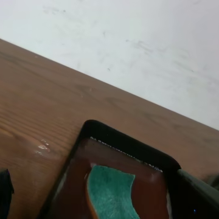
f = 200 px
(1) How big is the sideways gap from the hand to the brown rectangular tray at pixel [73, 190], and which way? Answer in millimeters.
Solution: Just about 25mm left.
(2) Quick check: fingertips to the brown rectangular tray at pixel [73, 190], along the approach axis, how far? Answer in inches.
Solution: 4.9in along the approach axis.
